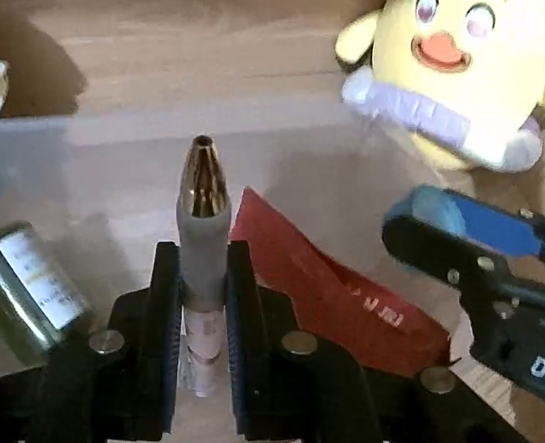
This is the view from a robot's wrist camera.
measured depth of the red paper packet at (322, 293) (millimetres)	197
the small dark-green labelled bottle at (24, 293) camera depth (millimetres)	155
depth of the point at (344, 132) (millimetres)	280
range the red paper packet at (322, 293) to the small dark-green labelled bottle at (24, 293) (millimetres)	124
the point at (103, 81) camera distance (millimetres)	305
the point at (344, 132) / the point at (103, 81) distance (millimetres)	180
